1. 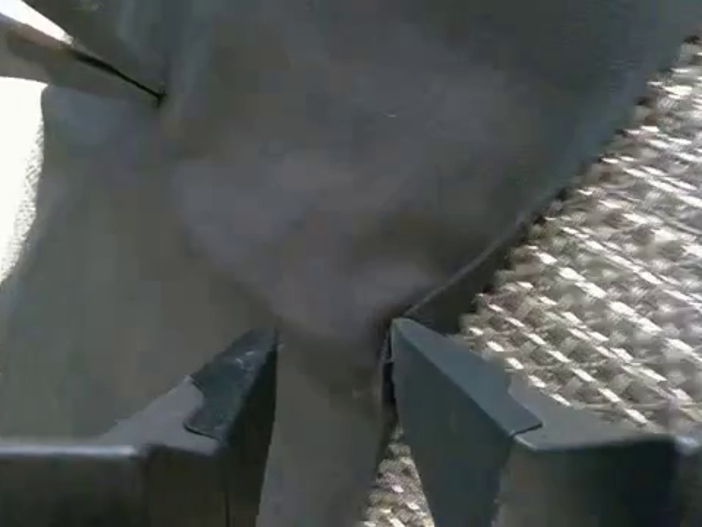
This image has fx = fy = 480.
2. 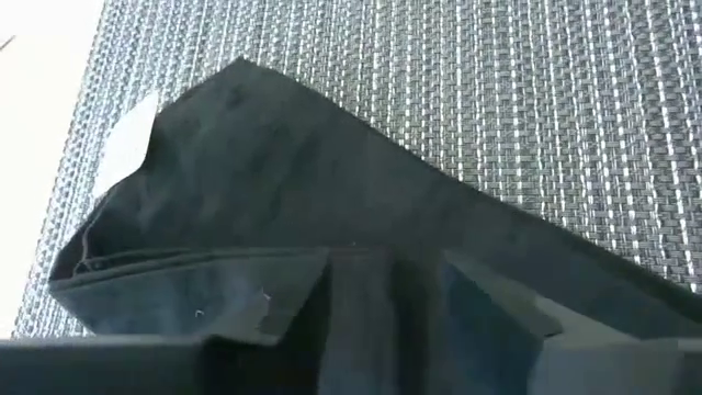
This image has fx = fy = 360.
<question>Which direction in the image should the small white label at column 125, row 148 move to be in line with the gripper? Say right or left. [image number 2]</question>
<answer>Right</answer>
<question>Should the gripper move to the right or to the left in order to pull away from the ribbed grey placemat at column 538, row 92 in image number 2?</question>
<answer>Left</answer>
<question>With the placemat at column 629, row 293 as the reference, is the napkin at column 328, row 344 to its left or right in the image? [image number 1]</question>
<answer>Left</answer>
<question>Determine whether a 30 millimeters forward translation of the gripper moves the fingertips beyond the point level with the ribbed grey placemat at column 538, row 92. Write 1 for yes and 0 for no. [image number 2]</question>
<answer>0</answer>
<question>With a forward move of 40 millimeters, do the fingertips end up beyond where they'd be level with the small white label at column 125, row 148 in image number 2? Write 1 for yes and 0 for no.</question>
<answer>0</answer>
